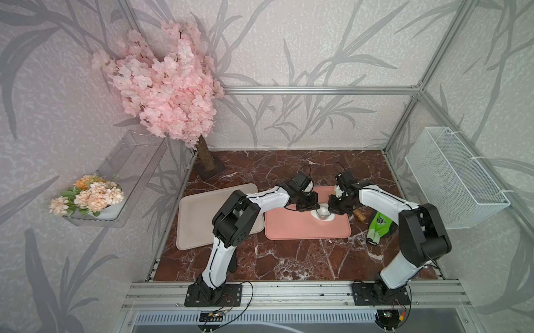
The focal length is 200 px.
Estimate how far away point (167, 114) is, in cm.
68.8
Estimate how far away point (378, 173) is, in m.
1.118
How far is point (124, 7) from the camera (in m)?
0.707
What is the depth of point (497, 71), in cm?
64.4
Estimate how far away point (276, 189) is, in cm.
69.4
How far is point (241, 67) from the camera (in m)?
0.904
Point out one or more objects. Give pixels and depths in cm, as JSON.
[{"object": "white wire mesh basket", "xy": [465, 196], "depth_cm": 60.9}, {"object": "aluminium base rail", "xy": [141, 295], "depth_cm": 76.6}, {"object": "pink cherry blossom tree", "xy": [175, 94], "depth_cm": 70.0}, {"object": "peach flower bouquet", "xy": [92, 194], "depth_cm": 50.3}]
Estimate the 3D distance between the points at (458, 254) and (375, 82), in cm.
79.1
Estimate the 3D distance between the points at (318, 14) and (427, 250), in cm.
83.1
